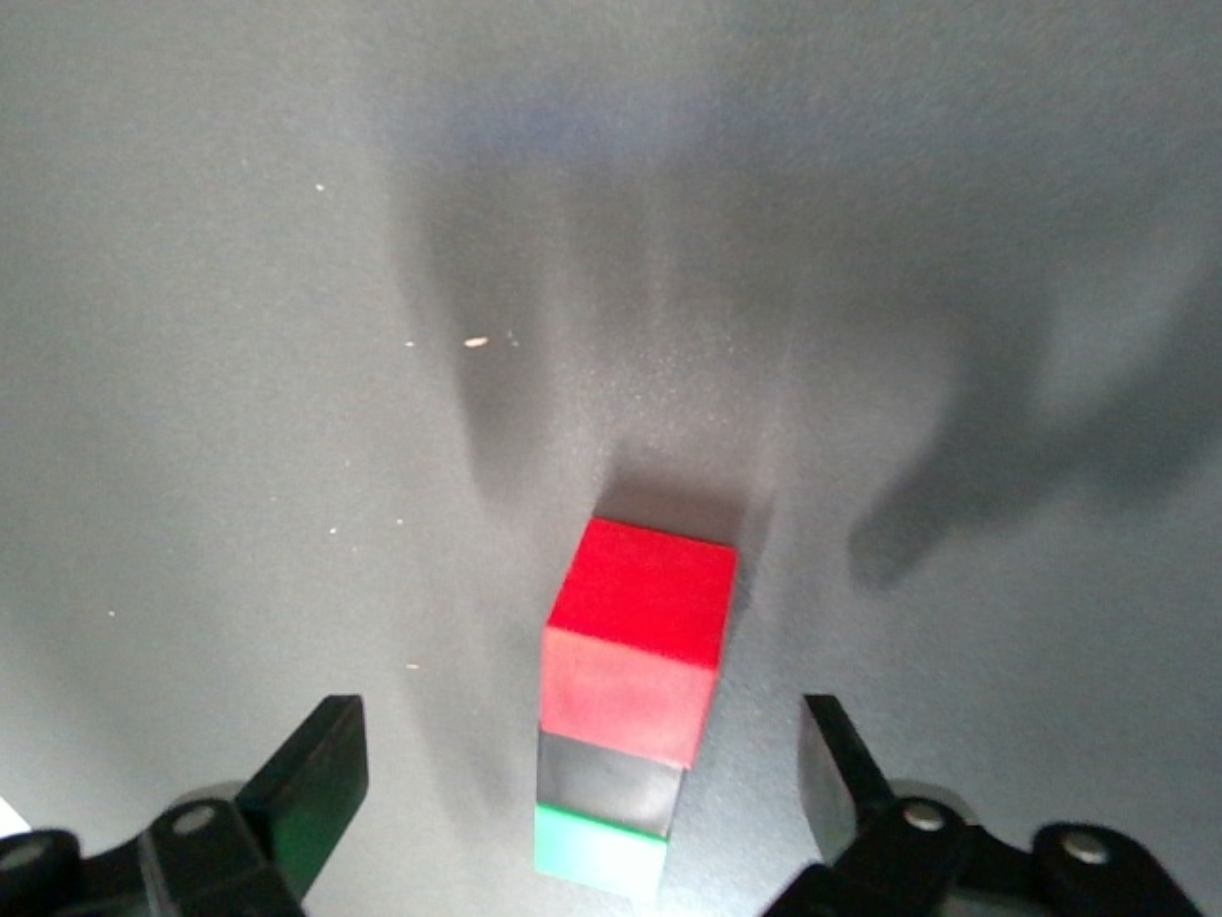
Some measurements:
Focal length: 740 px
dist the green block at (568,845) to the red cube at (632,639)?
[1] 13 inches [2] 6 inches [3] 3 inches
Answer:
[3] 3 inches
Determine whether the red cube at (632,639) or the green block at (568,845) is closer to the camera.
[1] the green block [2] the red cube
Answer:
[2] the red cube
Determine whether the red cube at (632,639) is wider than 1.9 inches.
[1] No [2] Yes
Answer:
[1] No
